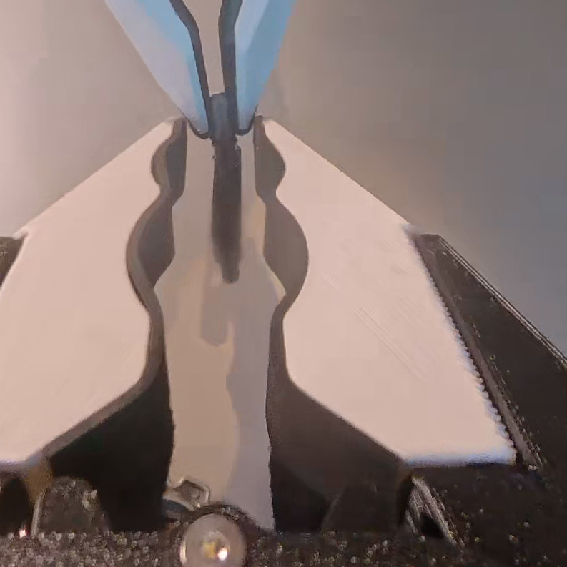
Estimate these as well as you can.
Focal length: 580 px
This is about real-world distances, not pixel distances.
spatial distance point 413,339 to point 375,114 - 14.2 centimeters.
point 360,306 vs point 375,114 nearer - Point 360,306.
viewer distance to point 413,339 - 8.3 centimeters.
point-to-point distance point 360,306–point 482,428 - 2.2 centimeters.
viewer distance to point 138,565 - 5.5 centimeters.
estimated depth of point 482,428 - 7.3 centimeters.
point 472,28 camera depth - 21.8 centimeters.
point 559,122 observed depth - 20.8 centimeters.
